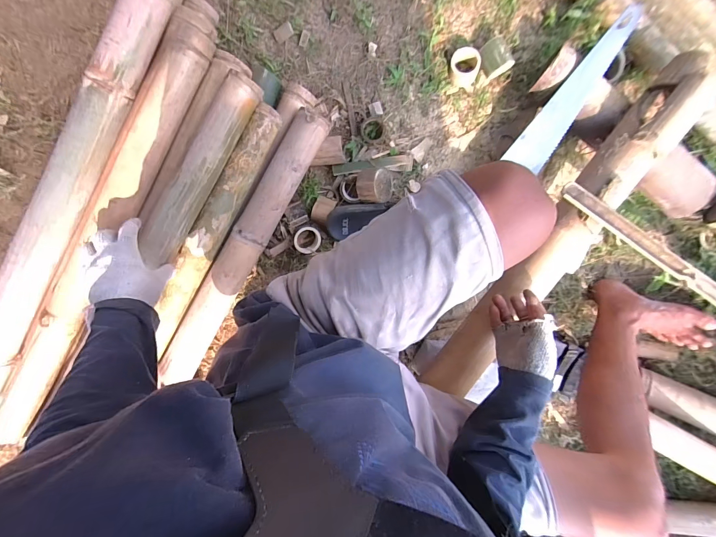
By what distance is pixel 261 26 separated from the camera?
2.371ft

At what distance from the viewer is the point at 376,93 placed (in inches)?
29.67

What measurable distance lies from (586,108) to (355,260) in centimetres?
61.8

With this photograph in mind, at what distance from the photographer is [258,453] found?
16.1 cm

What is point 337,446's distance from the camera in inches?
7.30

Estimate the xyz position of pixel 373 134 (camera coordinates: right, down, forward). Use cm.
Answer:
(3.6, -30.4, 75.5)

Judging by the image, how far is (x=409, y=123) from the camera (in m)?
0.768

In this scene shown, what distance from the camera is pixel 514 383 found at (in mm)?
480

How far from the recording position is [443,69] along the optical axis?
75.3cm

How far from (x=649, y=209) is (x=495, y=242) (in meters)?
0.727

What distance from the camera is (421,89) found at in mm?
753

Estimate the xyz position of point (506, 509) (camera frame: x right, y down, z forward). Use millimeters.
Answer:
(183, 296, 411)

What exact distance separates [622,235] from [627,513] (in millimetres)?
421

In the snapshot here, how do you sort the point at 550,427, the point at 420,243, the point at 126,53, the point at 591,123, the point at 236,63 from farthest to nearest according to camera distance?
the point at 550,427
the point at 591,123
the point at 236,63
the point at 126,53
the point at 420,243

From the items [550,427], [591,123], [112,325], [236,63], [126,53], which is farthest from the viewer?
[550,427]

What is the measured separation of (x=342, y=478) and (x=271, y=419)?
2.07 inches

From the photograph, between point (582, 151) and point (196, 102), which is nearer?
point (196, 102)

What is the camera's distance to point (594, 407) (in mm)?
581

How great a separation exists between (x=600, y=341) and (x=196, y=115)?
908 millimetres

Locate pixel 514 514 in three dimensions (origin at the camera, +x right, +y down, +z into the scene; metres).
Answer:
(0.192, 0.302, 0.410)

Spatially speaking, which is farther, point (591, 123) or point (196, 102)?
point (591, 123)

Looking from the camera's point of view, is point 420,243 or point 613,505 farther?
point 613,505

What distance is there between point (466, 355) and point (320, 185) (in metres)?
0.479
